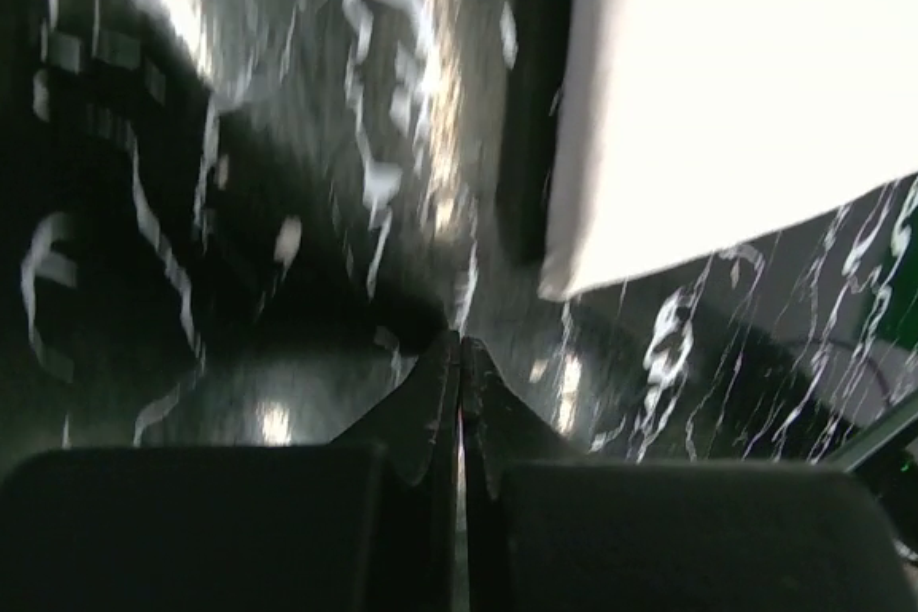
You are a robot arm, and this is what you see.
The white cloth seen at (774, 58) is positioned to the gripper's right.
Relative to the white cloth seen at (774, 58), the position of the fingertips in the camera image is lower.
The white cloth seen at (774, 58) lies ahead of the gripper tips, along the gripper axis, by 0.071 m.
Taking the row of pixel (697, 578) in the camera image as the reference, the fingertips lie above it.
